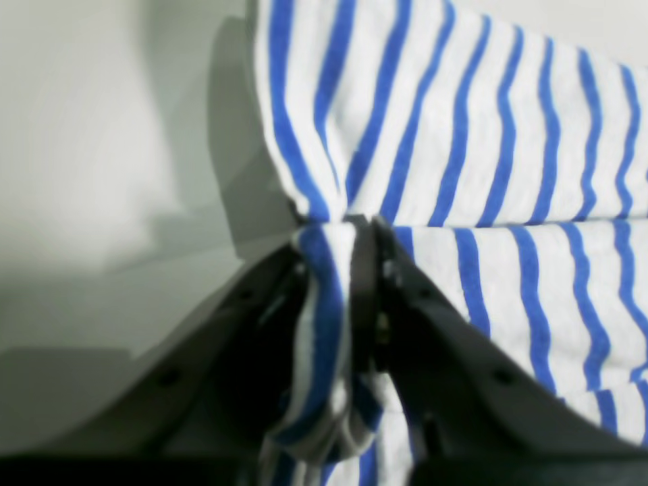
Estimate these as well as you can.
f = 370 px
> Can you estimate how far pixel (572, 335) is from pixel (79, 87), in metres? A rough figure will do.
I get 0.19 m.
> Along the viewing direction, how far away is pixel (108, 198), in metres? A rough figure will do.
The camera is 0.11 m from pixel (108, 198).
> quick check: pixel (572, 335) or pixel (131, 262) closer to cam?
Pixel (131, 262), it seems.
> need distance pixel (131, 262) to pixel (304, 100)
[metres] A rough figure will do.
That's roughly 0.07 m.
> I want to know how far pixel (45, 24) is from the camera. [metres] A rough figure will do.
Its depth is about 0.11 m.
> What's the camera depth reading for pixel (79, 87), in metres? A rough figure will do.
I'd estimate 0.11 m.
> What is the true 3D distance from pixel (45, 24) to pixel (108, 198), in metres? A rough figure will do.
Roughly 0.05 m.
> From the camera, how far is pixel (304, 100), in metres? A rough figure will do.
0.11 m or so.
